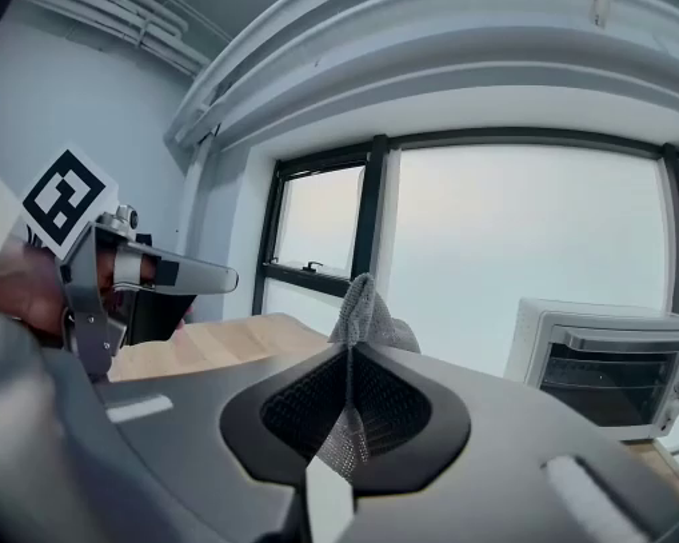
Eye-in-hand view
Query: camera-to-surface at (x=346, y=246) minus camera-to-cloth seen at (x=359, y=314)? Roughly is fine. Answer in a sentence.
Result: The additional distance from the camera to the surface at (x=346, y=246), beyond the cloth seen at (x=359, y=314), is 1099 millimetres.
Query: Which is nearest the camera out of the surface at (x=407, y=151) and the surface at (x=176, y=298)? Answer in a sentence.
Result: Of the surface at (x=407, y=151) and the surface at (x=176, y=298), the camera is closer to the surface at (x=176, y=298).
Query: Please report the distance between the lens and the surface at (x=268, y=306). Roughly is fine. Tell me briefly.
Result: The depth of the surface at (x=268, y=306) is 1542 millimetres.
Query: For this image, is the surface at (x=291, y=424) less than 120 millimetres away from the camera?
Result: Yes.
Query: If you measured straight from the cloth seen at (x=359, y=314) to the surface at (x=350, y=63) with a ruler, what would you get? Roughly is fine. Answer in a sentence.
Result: The distance separating the cloth seen at (x=359, y=314) and the surface at (x=350, y=63) is roughly 1179 millimetres.
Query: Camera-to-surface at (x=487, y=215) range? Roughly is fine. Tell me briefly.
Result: The depth of the surface at (x=487, y=215) is 754 millimetres.
